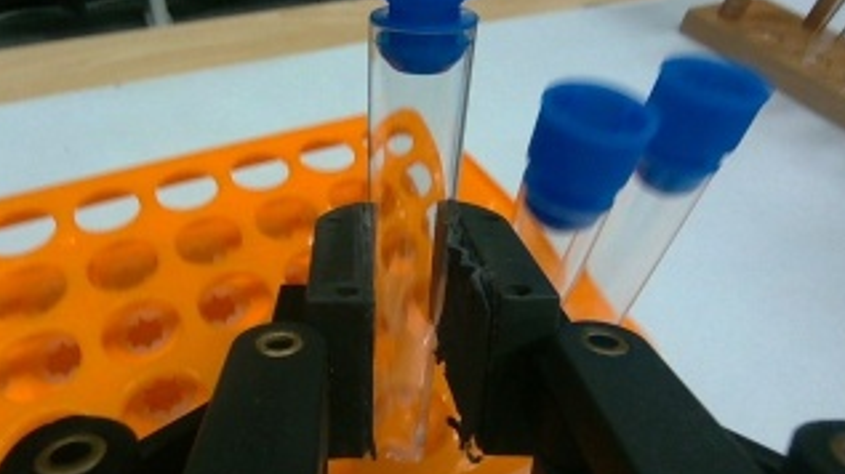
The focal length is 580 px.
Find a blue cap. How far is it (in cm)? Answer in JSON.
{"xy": [598, 126], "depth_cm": 8.0}
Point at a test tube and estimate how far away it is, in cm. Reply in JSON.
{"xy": [710, 94], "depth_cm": 8.8}
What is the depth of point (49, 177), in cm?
24.0
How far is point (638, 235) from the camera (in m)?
0.109
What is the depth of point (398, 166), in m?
0.071
